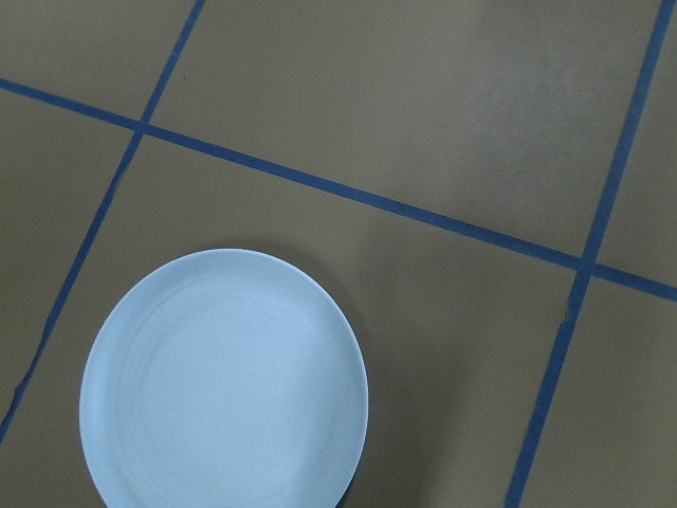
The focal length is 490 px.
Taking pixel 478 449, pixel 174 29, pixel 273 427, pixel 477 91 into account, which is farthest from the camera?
pixel 174 29

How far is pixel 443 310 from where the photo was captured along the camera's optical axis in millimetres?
379

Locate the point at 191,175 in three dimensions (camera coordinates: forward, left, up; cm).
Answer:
(43.9, 13.3, 6.9)

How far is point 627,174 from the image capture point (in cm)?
37.6

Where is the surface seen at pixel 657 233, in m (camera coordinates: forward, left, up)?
(0.364, -0.237, 0.014)

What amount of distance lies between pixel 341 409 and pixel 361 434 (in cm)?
2.7

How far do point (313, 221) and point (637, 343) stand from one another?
10.25 inches

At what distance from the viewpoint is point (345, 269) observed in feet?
1.311

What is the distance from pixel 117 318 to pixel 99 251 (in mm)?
77

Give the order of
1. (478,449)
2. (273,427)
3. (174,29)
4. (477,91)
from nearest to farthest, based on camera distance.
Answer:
1. (478,449)
2. (273,427)
3. (477,91)
4. (174,29)

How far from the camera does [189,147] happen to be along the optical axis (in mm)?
445

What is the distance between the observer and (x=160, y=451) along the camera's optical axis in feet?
1.273

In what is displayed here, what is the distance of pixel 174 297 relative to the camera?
0.403m

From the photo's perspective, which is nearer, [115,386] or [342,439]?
[342,439]

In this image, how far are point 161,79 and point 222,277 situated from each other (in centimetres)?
20.9

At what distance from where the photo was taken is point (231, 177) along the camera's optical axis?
17.01 inches

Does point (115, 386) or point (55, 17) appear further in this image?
point (55, 17)

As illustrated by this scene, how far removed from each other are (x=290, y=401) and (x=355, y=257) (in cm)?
12.5

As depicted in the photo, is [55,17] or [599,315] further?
[55,17]

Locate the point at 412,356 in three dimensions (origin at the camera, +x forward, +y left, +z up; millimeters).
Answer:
(376, -56, -80)

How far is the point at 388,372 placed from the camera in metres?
0.377

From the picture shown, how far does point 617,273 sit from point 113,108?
18.15 inches

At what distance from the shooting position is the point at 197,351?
0.400 metres
